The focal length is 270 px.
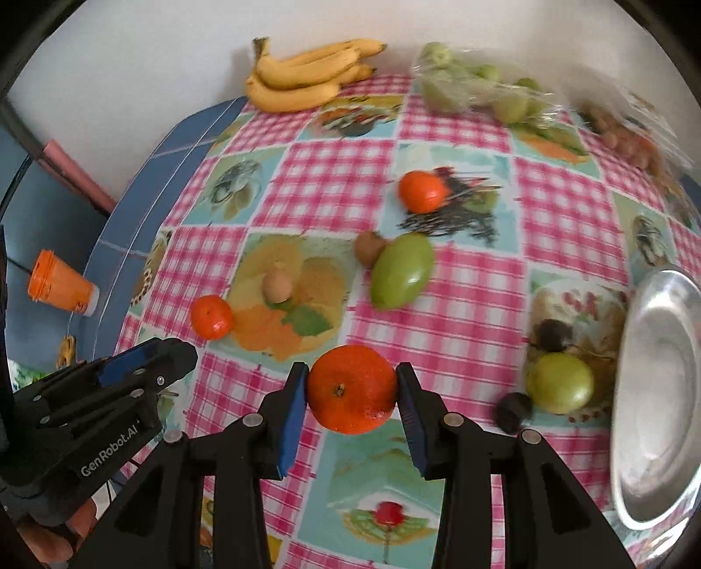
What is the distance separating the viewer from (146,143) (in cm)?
53.5

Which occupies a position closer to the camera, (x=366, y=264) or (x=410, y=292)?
(x=410, y=292)

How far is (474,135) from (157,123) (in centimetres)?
76.4

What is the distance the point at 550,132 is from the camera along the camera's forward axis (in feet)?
0.69

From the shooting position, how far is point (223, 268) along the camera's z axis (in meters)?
0.24

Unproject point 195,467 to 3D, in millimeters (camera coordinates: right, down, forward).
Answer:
(-47, 51, 61)

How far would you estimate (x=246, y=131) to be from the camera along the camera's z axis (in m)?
0.33

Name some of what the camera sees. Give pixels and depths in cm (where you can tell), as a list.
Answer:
- green mango (402,271): 16.1 cm
- green apple (560,383): 11.4 cm
- orange (352,389): 10.1 cm
- metal plate (657,394)

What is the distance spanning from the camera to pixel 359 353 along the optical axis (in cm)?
11.2

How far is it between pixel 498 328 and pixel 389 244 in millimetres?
95

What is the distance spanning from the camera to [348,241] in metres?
0.21

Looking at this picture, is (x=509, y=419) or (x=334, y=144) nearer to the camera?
(x=509, y=419)

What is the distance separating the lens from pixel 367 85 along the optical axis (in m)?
0.31

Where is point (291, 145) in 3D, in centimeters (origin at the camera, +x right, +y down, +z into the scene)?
(-6.9, -18.5, 27.7)

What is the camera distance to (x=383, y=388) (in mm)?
103

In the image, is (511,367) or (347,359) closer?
(347,359)

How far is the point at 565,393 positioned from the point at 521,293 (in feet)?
0.27

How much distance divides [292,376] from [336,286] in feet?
0.35
